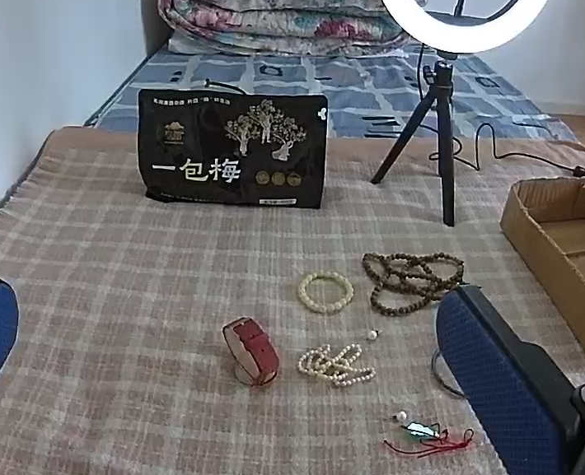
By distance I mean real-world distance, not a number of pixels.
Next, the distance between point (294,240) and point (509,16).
approx 38 cm
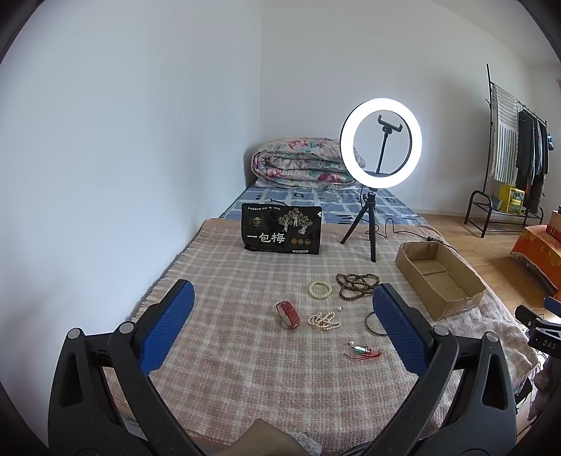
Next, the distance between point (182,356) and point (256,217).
approx 43 cm
